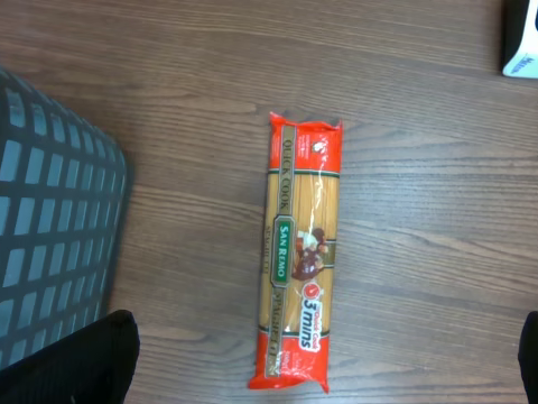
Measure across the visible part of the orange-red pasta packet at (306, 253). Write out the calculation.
Physical size ~ 8.1 cm
Edge pixels: (263, 251), (334, 255)
Size in pixels = sqrt((334 - 263)**2 + (255 - 251)**2) = 71 px
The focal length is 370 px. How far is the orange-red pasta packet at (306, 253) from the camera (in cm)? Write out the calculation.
Distance from the camera = focal length * physical size / size in pixels = 370 * 8.1 / 71 = 42.2 cm
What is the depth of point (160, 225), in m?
0.44
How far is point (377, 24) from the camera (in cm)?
45.8
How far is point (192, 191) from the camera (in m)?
0.45
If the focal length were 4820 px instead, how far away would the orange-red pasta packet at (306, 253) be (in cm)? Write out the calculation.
Distance from the camera = focal length * physical size / size in pixels = 4820 * 8.1 / 71 = 549.9 cm
